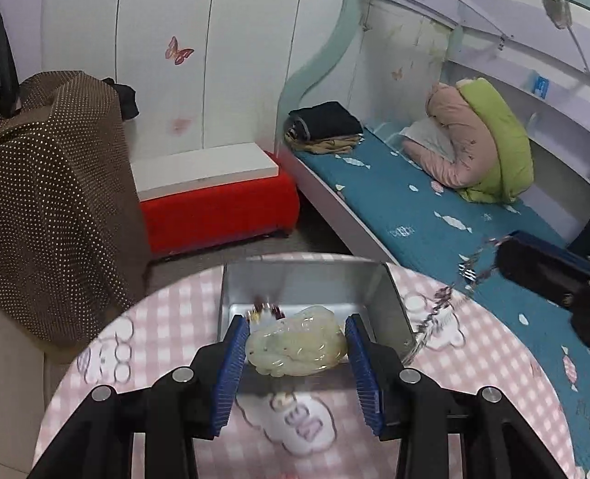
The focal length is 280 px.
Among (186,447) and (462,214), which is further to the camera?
(462,214)

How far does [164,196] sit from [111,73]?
62.5 centimetres

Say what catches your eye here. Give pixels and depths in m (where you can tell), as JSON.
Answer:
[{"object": "counter", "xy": [481, 357], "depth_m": 0.252}, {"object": "pale stone", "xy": [298, 348], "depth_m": 0.112}, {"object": "metal box", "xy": [385, 292], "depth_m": 0.246}, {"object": "chain", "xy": [440, 306]}]

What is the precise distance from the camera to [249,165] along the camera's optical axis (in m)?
1.21

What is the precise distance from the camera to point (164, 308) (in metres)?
0.27

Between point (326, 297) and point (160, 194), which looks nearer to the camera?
point (326, 297)

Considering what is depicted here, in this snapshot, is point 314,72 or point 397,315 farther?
point 314,72

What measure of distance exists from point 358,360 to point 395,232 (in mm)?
856

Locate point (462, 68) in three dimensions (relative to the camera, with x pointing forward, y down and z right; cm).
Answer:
(139.6, -115.7, 110.3)

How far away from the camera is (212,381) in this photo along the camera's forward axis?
0.08 metres

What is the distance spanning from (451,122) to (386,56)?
0.58m

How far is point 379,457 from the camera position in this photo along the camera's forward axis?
0.574ft

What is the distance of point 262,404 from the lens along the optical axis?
20.8 centimetres

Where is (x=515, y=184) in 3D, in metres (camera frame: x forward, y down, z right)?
(1.065, -0.282, 1.075)

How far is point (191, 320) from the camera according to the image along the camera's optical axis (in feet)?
0.85

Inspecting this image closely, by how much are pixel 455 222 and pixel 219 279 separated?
3.309 feet

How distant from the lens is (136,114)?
0.95 meters

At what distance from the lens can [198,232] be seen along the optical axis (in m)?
1.17
